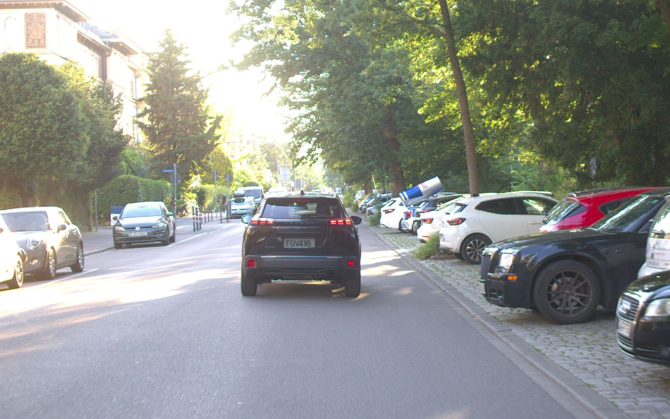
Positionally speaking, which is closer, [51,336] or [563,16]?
[51,336]

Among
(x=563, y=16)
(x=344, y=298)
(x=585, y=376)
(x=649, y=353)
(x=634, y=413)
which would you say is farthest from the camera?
(x=563, y=16)

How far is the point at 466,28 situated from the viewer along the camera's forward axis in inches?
1158

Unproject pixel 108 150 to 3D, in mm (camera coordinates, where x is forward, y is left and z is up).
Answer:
(52870, 9628, 2470)

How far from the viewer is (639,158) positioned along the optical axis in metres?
29.5

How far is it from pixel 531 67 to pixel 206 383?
66.2 feet

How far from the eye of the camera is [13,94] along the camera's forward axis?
42381 mm

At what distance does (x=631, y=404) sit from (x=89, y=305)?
29.3 feet

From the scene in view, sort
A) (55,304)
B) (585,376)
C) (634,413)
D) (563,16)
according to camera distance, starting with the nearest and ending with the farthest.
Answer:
1. (634,413)
2. (585,376)
3. (55,304)
4. (563,16)

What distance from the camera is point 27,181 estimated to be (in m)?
45.4

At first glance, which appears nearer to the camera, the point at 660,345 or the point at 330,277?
the point at 660,345

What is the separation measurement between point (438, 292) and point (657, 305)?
1004cm

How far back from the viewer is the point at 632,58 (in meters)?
27.8

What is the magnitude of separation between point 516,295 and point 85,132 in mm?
31539

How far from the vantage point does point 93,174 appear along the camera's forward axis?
50449 mm

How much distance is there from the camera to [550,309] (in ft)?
45.1

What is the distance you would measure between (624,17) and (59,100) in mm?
21036

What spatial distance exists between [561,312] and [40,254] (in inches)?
509

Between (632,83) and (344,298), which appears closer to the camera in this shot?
(344,298)

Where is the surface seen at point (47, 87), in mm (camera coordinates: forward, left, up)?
(42582, 9838, 4141)

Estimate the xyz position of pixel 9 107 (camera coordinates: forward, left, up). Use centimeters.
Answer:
(4278, 1121, 349)

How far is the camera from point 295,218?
1740 cm

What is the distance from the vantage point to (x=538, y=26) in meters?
27.8
